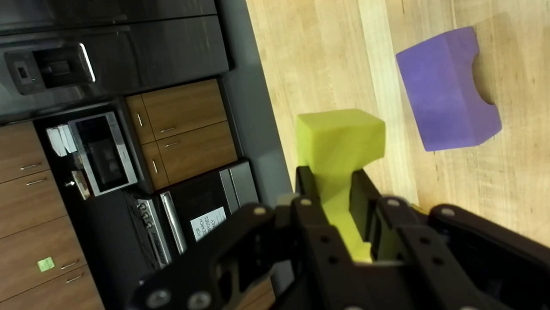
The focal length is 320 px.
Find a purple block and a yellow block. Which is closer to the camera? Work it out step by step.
Purple block: at (444, 92), depth: about 21.1 cm
Yellow block: at (344, 133), depth: about 15.3 cm
Depths: 15.3 < 21.1
Closer: yellow block
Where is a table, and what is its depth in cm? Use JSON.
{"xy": [326, 51], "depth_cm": 33.8}
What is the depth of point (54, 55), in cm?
180.7
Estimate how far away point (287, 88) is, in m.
0.41
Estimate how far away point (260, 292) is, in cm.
304.9
